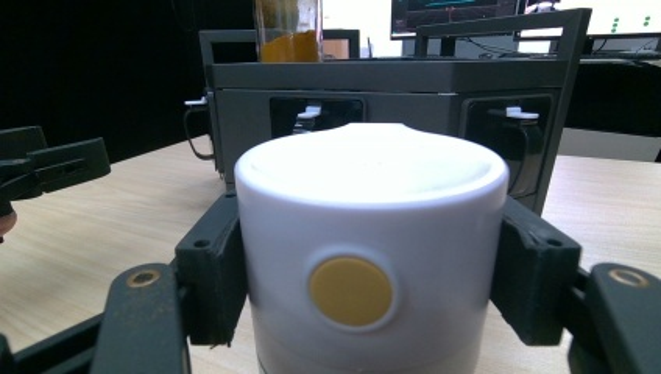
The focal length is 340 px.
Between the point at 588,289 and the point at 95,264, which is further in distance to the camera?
the point at 95,264

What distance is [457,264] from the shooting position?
0.07 metres

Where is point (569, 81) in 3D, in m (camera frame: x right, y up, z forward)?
(0.182, 0.080, 0.256)

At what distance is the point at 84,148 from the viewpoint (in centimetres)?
20.9

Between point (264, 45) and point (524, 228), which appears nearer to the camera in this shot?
point (524, 228)

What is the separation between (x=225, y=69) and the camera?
271 mm

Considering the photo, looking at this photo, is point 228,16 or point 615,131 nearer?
point 615,131

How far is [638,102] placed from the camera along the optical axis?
0.77 m

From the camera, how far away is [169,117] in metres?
1.59

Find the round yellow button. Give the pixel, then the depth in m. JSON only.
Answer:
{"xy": [371, 273], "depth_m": 0.061}

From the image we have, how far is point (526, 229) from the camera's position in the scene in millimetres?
75

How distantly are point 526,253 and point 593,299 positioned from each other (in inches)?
0.54

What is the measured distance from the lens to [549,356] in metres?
0.18

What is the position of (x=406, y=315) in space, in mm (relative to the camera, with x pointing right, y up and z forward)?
(15, -24, 64)

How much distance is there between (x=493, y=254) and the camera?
2.96 inches

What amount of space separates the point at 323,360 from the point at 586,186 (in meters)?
0.47

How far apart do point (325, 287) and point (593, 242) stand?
0.32 metres

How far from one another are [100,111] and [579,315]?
159.5 centimetres
